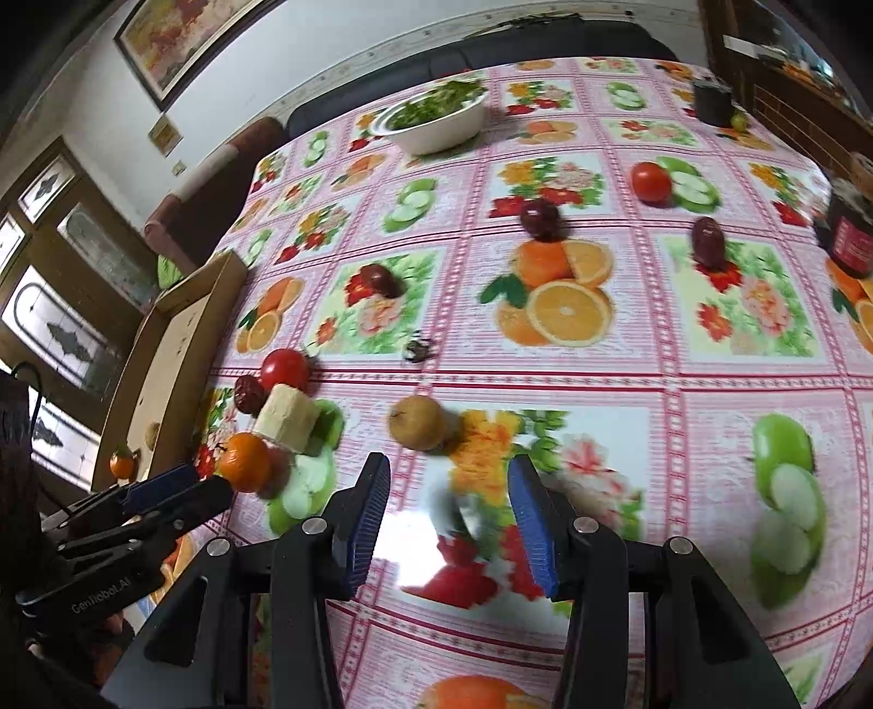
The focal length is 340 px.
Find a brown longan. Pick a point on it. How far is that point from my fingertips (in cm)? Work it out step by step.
Where the fingertips would meet: pixel (448, 468), depth ≈ 12.9 cm
Brown longan: pixel (418, 422), depth ≈ 14.0 cm
Ahead = object depth − fingertip depth = 14.0 − 12.9 = 1.1 cm
Right of the fingertips ≈ -1.3 cm
Down from the fingertips ≈ -1.7 cm
Distance = √(ahead² + right² + down²) = √(1.1² + (-1.3)² + (-1.7)²) = 2.4 cm
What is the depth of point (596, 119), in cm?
28.0
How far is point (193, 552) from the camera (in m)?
0.168
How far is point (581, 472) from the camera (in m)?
0.126
